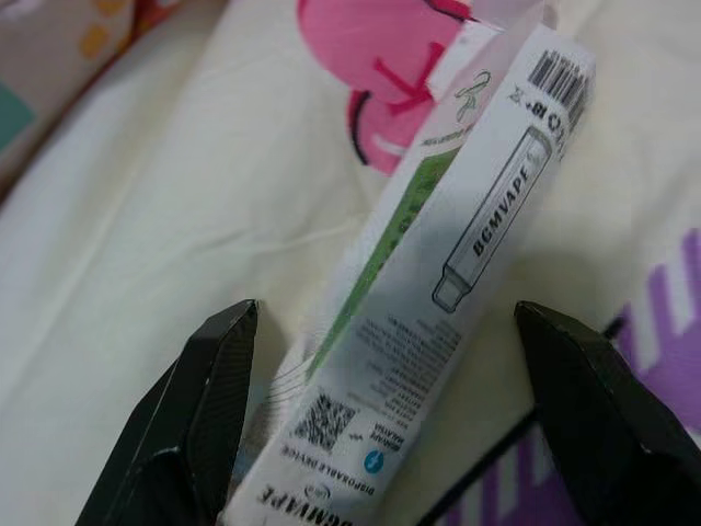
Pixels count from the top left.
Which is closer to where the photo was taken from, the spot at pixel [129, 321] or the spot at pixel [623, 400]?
the spot at pixel [623, 400]
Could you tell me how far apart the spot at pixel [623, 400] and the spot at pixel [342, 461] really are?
~50 mm
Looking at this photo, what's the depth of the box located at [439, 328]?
~92 mm
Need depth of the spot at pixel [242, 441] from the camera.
~97 mm
